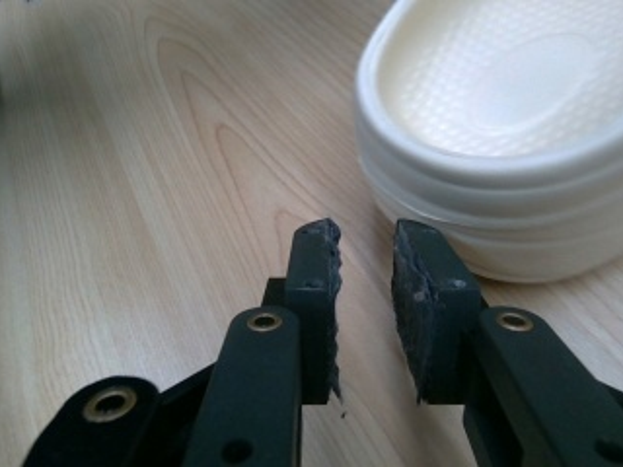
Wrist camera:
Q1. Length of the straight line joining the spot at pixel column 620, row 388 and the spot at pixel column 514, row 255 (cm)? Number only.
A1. 4.0

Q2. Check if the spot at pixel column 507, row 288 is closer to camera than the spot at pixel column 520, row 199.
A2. No.

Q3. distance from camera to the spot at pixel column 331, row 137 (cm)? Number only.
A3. 16.7

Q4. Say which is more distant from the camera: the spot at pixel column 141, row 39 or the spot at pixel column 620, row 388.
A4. spot at pixel column 141, row 39

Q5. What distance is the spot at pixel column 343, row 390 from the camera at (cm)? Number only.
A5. 12.0

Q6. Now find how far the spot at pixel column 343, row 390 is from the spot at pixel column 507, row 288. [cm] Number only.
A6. 5.5

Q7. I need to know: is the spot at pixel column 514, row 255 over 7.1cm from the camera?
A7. Yes.

